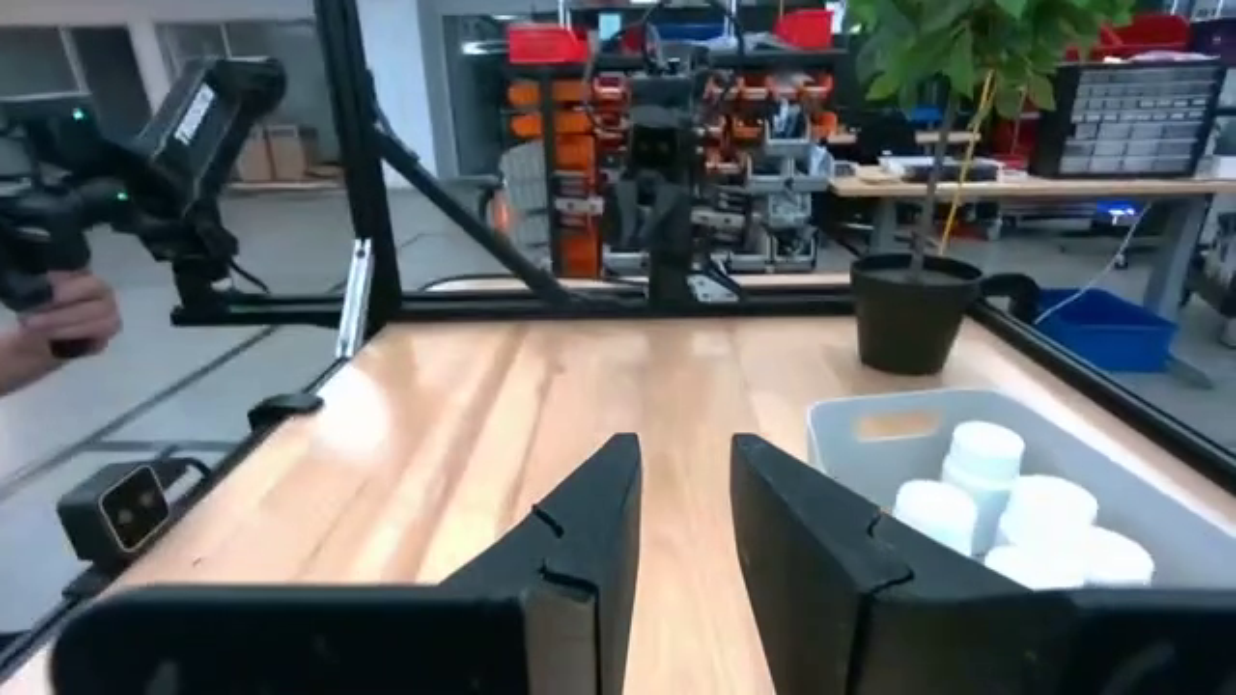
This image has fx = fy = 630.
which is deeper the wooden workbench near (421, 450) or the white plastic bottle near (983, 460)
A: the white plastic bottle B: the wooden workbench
B
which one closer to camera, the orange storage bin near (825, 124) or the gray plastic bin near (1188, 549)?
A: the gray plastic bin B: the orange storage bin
A
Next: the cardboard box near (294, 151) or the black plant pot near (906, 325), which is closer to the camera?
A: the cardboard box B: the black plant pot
B
